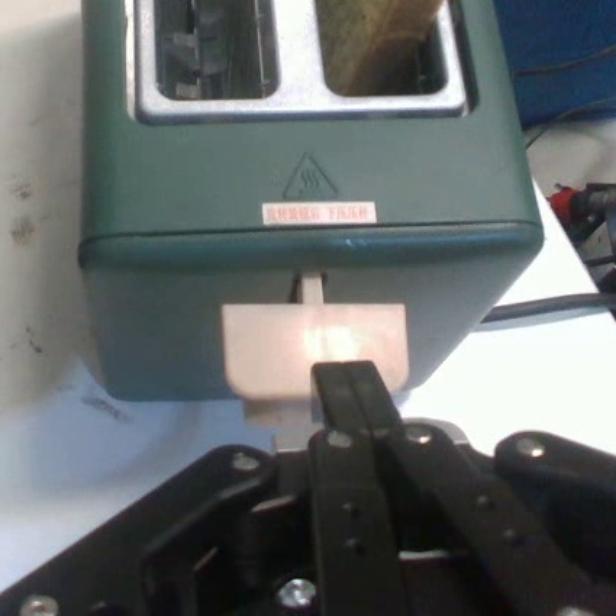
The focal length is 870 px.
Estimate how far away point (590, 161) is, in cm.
106.8
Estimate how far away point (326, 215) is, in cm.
23.3
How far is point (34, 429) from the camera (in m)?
0.37
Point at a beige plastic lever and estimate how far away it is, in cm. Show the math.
Location: (313, 347)
Edges: (226, 378), (405, 313)
Size in the image = sqrt((405 - 226)^2 + (378 - 313)^2) = 190 px
Physical size: about 5.2 cm
Distance = focal length * physical size / size in the image = 870 * 5.2 / 190 = 23.8 cm
